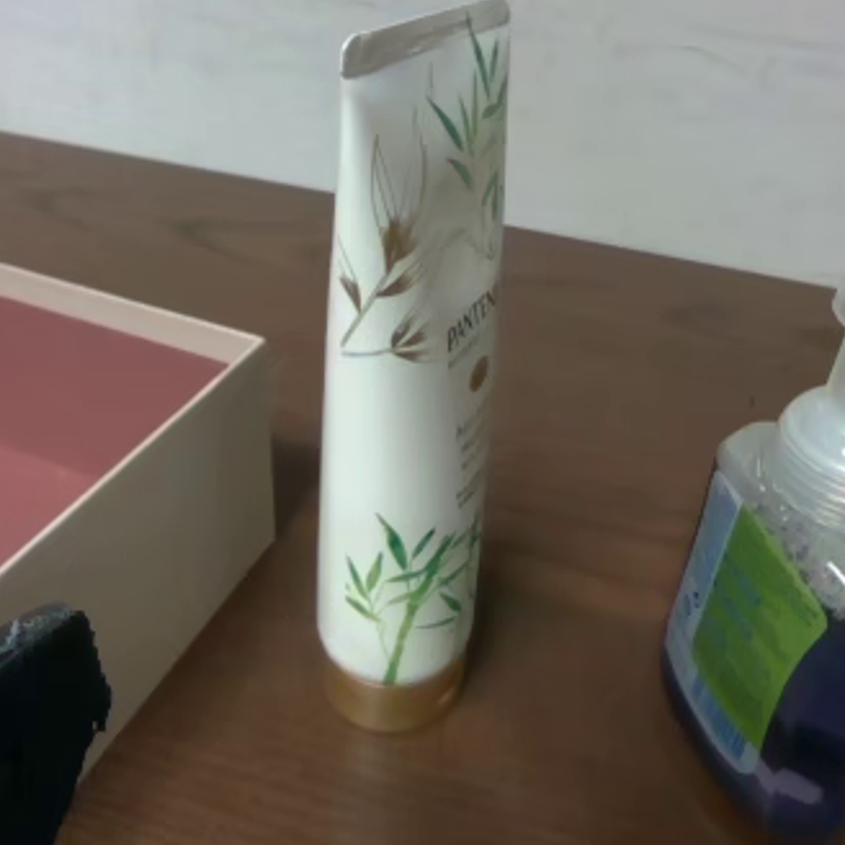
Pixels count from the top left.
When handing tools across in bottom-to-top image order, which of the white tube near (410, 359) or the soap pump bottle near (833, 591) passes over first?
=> The soap pump bottle.
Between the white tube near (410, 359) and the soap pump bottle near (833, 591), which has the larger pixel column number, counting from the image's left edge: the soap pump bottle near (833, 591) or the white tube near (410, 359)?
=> The soap pump bottle.
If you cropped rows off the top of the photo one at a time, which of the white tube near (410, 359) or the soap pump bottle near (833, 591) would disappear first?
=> The white tube.
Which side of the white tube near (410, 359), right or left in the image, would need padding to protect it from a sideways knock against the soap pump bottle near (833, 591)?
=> Right.
